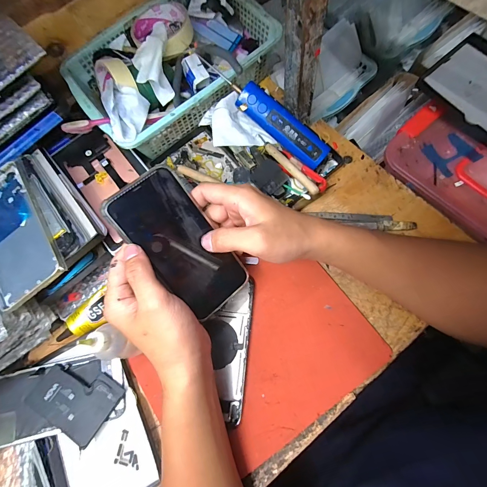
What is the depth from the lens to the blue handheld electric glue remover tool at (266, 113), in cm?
35.6
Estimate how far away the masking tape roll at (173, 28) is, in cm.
40.3
